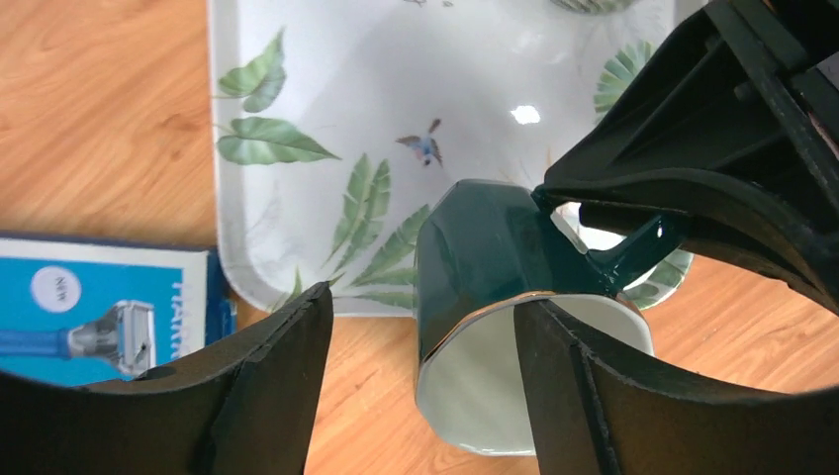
Question: Which is closer, the mug at (502, 256) or the leaf-print tray at (389, 98), to the gripper fingertips?
Answer: the mug

Question: Right or left: which way to slide the gripper toward the handle at (22, 343)?
Answer: left

Question: From the tips of the fingers, how far forward along the approach axis is the handle at (22, 343)?
Answer: about 1.3 inches

